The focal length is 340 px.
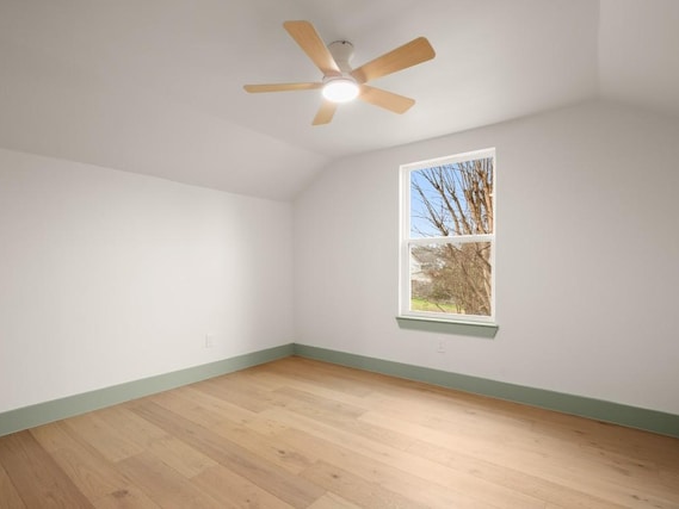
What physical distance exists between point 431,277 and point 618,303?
1479 mm

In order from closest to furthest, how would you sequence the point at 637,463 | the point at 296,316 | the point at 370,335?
the point at 637,463 < the point at 370,335 < the point at 296,316

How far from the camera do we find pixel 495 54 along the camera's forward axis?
1.99 metres

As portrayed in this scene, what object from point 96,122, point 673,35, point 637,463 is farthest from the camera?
point 96,122

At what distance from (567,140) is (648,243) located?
0.94 m

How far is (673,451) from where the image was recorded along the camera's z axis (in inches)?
85.8

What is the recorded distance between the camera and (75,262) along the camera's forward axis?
8.78 feet

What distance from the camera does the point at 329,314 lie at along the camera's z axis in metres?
4.13

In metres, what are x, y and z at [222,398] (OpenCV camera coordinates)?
(-1.02, 1.26, 2.98)

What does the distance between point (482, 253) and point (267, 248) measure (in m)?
2.43

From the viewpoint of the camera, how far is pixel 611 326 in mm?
2562

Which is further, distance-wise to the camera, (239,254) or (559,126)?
(239,254)

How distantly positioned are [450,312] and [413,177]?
1.45 meters

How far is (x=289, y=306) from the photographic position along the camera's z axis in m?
4.46

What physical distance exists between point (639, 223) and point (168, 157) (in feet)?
12.3

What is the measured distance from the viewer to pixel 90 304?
8.99 feet

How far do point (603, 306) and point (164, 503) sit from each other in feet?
10.1

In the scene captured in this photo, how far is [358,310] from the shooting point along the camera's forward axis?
3.88 meters

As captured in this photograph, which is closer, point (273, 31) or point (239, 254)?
point (273, 31)

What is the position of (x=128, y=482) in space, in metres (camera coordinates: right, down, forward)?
(-1.14, 1.23, 1.82)

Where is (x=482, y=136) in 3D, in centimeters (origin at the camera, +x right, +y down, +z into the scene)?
(128, -106, 310)

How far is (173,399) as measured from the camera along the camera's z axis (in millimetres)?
2950

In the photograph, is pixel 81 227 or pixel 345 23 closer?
pixel 345 23
